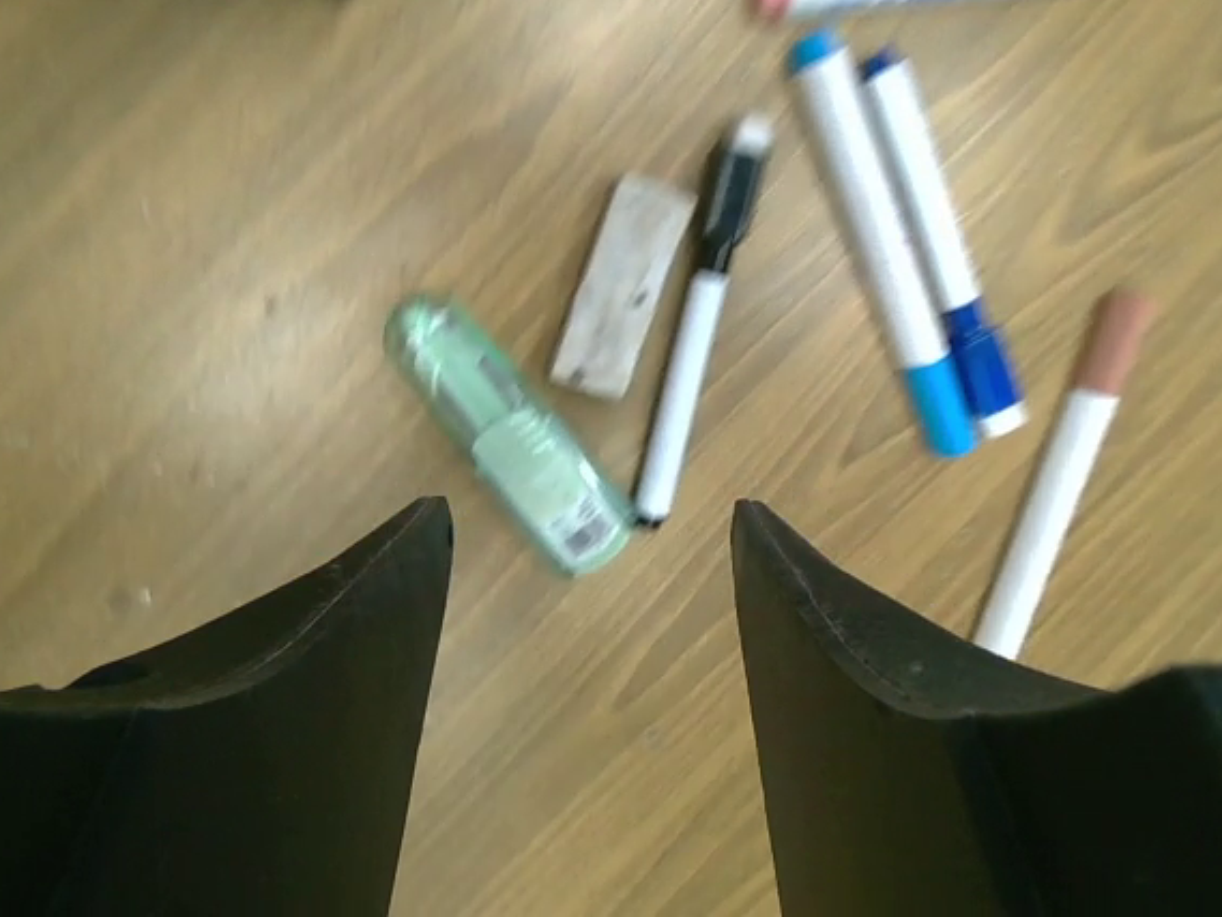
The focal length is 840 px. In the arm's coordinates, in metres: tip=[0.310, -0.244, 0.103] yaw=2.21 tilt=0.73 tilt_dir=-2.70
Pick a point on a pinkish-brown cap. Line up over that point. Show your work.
Pinkish-brown cap: at (1124, 316)
Where the gripper would land: (555, 441)
Gap right in the image ≈ 0.170 m
Gap up in the image ≈ 0.029 m
Image right, in the arm's axes = (cos(yaw), sin(yaw)) = (cos(2.21), sin(2.21)) = (-0.597, 0.803)
Image up, in the arm's axes = (-sin(yaw), cos(yaw)) = (-0.803, -0.597)
Move = gap right × image right + gap up × image up = 0.170 × (-0.597, 0.803) + 0.029 × (-0.803, -0.597) = (-0.125, 0.119) m
New position = tip + move = (0.310, -0.244) + (-0.125, 0.119) = (0.185, -0.125) m
Distance to move = √((-0.125)² + 0.119²) = 0.173 m
Lined up already (within 0.02 m)? 0.173 ≥ 0.02, so no
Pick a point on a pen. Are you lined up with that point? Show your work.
Pen: at (737, 166)
Where the gripper would land: (555, 441)
Gap right in the image ≈ 0.046 m
Gap up in the image ≈ 0.069 m
Image right, in the arm's axes = (cos(yaw), sin(yaw)) = (cos(2.21), sin(2.21)) = (-0.597, 0.803)
Image up, in the arm's axes = (-sin(yaw), cos(yaw)) = (-0.803, -0.597)
Move = gap right × image right + gap up × image up = 0.046 × (-0.597, 0.803) + 0.069 × (-0.803, -0.597) = (-0.083, -0.004) m
New position = tip + move = (0.310, -0.244) + (-0.083, -0.004) = (0.227, -0.248) m
Distance to move = √((-0.083)² + (-0.004)²) = 0.083 m
Lined up (within 0.02 m)? 0.083 ≥ 0.02, so no
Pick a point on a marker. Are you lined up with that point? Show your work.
Marker: at (819, 63)
Where the gripper would land: (555, 441)
Gap right in the image ≈ 0.068 m
Gap up in the image ≈ 0.095 m
Image right, in the arm's axes = (cos(yaw), sin(yaw)) = (cos(2.21), sin(2.21)) = (-0.597, 0.803)
Image up, in the arm's axes = (-sin(yaw), cos(yaw)) = (-0.803, -0.597)
Move = gap right × image right + gap up × image up = 0.068 × (-0.597, 0.803) + 0.095 × (-0.803, -0.597) = (-0.117, -0.002) m
New position = tip + move = (0.310, -0.244) + (-0.117, -0.002) = (0.193, -0.246) m
Distance to move = √((-0.117)² + (-0.002)²) = 0.117 m
Lined up (within 0.02 m)? 0.117 ≥ 0.02, so no
